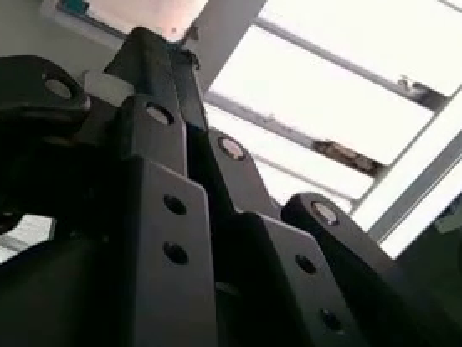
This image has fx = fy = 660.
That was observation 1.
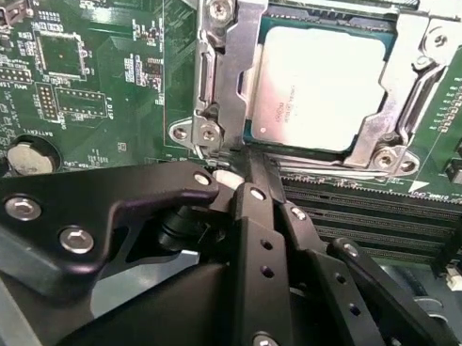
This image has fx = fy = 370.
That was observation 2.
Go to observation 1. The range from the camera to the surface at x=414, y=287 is 116 mm.
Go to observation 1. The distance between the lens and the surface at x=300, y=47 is 268 mm.
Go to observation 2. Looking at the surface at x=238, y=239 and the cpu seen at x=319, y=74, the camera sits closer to the surface at x=238, y=239.
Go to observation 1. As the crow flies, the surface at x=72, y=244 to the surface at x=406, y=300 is 53 mm.
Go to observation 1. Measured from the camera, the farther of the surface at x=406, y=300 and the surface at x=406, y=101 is the surface at x=406, y=101.
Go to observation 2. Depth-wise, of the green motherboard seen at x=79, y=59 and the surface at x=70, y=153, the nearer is the green motherboard seen at x=79, y=59.
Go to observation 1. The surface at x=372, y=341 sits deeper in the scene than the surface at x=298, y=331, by 24 mm.
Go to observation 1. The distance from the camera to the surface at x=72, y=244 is 88 mm.
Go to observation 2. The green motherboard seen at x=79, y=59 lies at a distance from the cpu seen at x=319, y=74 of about 88 mm.
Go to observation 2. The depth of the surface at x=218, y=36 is 126 mm.
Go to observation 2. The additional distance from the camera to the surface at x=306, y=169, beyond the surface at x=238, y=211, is 52 mm.
